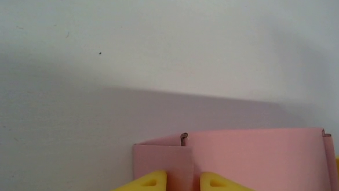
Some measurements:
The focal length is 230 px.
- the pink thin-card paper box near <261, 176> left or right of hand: right
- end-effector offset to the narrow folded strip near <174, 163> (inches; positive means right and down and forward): (-0.2, -0.3, +0.1)
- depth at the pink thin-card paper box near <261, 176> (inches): 4.9
